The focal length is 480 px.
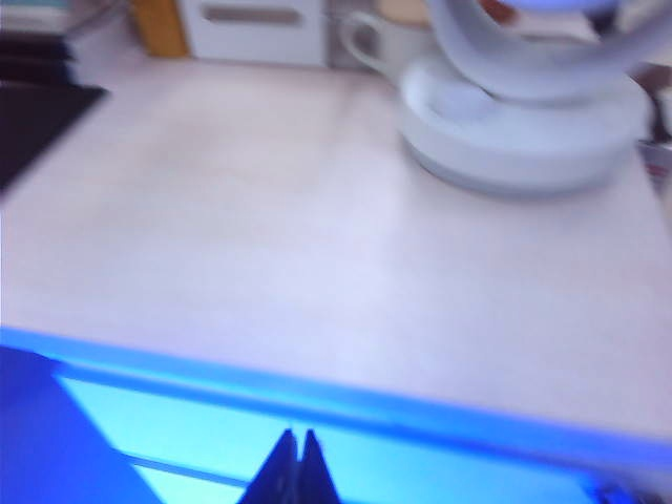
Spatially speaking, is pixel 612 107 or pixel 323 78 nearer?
pixel 612 107

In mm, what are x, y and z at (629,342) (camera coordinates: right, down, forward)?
(169, 54, 283)

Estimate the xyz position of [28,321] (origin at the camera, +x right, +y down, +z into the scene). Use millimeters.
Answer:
(-200, 45, 306)

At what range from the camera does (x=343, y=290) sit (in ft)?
1.047

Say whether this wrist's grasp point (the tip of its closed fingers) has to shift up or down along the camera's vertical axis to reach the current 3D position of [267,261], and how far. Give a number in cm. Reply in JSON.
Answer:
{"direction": "up", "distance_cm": 2.9}

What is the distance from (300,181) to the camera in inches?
16.22

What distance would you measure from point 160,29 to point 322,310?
46.1cm

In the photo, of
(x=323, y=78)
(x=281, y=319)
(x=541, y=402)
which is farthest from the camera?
(x=323, y=78)

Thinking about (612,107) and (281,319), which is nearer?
(281,319)

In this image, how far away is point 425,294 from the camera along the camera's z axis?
314 millimetres

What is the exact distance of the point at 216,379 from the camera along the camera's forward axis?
28.8 cm

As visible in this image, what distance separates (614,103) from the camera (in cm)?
38.8

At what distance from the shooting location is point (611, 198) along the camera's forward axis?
1.253 feet

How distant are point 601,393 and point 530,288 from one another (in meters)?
0.079

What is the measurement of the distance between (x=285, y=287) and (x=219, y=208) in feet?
0.348

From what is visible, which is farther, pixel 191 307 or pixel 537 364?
pixel 191 307

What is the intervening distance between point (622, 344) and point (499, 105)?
0.685 ft

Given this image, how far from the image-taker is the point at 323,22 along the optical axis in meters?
0.536

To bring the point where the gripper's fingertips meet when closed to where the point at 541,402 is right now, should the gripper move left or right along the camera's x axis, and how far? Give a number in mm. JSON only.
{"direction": "right", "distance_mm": 115}

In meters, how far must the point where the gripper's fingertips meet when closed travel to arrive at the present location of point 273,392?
0.197

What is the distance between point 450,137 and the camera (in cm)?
37.0

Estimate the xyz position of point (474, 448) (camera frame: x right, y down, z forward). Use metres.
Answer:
(0.081, 0.122, 0.296)

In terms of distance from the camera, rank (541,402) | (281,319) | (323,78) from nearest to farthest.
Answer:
(541,402) → (281,319) → (323,78)

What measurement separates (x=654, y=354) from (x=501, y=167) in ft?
0.525

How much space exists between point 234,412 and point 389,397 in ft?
0.381

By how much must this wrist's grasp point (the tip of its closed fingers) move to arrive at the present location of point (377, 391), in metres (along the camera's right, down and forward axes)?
(0.029, 0.041, 0.169)

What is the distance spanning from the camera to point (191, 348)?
288 millimetres
